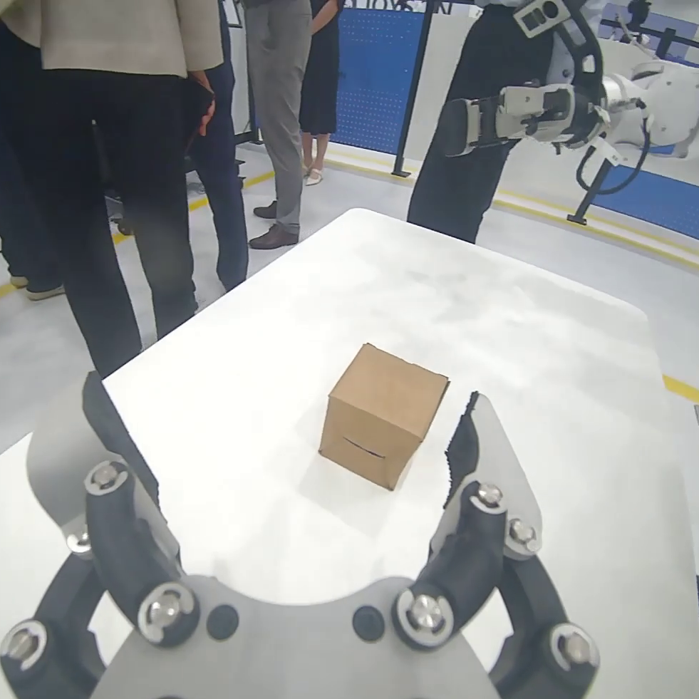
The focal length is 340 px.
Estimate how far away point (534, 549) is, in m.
0.07
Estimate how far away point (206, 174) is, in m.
1.18
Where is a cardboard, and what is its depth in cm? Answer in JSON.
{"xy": [385, 400], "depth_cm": 27.0}
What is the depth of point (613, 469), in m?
0.35
